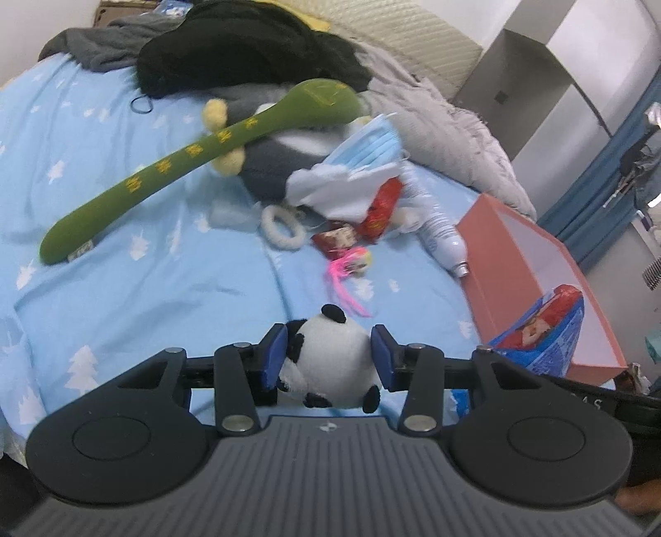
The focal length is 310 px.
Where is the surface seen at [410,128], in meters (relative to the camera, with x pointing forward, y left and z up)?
(0.677, -0.192, 0.312)

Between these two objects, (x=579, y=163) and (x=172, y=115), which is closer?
(x=172, y=115)

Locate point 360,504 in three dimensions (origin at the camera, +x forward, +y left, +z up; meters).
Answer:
(0.038, -0.005, -0.040)

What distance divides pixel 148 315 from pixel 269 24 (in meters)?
0.586

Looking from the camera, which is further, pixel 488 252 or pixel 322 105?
pixel 488 252

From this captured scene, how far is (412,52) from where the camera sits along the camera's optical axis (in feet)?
5.247

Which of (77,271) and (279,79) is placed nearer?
(77,271)

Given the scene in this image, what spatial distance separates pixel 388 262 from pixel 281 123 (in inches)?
9.44

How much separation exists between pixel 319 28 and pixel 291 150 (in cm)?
154.5

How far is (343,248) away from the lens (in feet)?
1.244

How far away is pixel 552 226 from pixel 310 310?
8.595 ft

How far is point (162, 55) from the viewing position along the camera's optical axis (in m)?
0.429

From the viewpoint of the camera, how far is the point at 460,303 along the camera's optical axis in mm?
447

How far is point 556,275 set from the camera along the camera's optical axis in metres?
0.582

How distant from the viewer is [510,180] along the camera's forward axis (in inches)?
40.81

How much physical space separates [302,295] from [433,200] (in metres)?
0.316

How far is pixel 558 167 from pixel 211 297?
248.8 centimetres

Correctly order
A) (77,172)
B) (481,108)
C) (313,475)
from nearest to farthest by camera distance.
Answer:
(313,475) → (77,172) → (481,108)

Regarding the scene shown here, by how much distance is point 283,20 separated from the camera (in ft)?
1.721

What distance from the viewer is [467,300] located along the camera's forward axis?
46.0cm

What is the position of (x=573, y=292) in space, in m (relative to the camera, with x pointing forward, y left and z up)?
(0.175, -0.179, -0.025)

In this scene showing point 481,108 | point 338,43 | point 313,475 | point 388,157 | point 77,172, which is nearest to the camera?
point 313,475

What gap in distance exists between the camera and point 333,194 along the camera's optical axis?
0.379m
